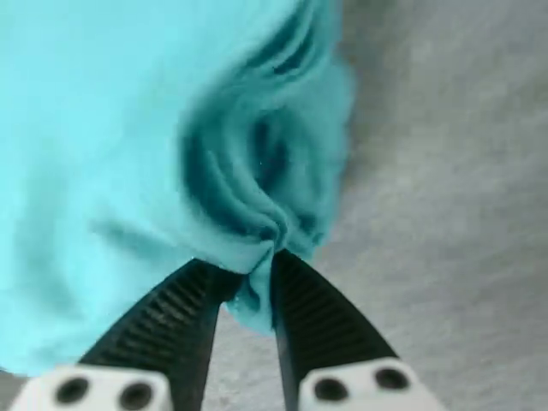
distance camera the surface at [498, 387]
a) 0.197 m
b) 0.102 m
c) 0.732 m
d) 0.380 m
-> a
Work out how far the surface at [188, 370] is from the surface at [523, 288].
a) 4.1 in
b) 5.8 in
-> b
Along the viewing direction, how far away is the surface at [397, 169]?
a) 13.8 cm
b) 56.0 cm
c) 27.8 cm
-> a
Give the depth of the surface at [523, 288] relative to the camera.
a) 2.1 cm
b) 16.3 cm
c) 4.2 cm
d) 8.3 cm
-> b
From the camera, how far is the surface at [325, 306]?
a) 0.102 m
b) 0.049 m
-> a
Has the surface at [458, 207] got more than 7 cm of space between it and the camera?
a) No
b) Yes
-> b
